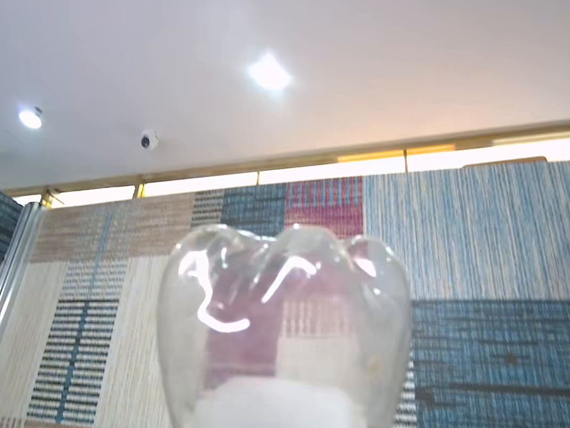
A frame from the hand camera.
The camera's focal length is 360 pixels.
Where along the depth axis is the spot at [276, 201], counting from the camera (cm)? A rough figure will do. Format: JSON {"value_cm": 69}
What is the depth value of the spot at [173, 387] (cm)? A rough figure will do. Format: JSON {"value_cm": 7}
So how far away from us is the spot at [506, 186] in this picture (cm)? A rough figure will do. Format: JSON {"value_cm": 60}
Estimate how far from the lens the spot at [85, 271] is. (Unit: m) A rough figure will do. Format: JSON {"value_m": 0.75}
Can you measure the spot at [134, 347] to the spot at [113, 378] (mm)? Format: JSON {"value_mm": 62}
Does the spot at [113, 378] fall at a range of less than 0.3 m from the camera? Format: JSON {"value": false}
